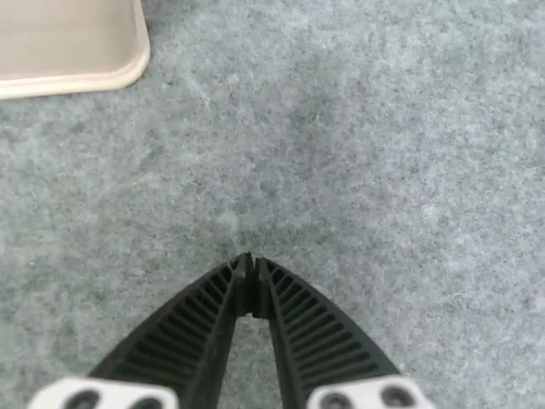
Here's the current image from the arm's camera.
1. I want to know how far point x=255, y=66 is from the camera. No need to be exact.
approximately 6 in
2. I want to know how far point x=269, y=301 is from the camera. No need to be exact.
approximately 4 in
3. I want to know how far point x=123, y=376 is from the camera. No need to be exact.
approximately 3 in
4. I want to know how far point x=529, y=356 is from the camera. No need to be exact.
approximately 6 in
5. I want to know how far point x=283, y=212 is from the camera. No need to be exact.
approximately 6 in
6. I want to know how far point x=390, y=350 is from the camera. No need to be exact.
approximately 6 in
